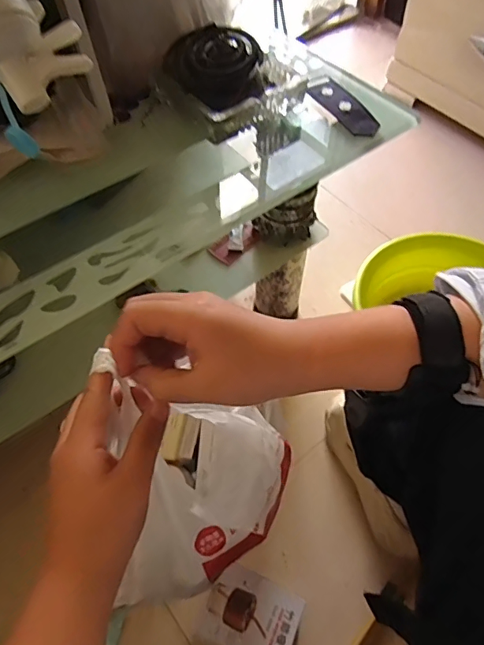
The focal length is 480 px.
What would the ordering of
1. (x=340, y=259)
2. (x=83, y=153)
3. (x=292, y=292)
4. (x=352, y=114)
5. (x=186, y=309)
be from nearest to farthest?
(x=186, y=309) < (x=83, y=153) < (x=352, y=114) < (x=292, y=292) < (x=340, y=259)

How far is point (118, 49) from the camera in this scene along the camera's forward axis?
21.99 inches

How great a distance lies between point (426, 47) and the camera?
117.4cm

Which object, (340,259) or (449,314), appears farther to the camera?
(340,259)

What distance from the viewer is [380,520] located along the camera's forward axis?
2.321ft

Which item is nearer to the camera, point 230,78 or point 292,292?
point 230,78

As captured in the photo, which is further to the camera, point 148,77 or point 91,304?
point 148,77

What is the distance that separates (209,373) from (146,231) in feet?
0.866

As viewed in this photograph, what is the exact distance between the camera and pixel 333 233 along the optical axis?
106.2 centimetres

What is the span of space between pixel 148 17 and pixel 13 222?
0.939 feet

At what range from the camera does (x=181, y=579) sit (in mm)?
390

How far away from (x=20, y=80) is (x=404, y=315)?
12.64 inches

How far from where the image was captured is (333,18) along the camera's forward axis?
149.7cm

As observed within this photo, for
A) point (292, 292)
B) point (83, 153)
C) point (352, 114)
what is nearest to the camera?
point (83, 153)

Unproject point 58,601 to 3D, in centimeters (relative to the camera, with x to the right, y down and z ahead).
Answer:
(-9.6, 14.6, 24.9)

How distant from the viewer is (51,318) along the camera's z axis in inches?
17.20

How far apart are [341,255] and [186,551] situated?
31.43 inches

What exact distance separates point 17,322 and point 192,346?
0.241 metres

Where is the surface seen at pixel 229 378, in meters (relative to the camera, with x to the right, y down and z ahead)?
(-0.007, 0.032, 0.273)

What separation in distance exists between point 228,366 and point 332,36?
1.580 meters

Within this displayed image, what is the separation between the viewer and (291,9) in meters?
1.574

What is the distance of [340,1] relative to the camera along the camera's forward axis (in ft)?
4.956

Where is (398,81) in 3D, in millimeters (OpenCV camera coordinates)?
(417, -641, 1268)
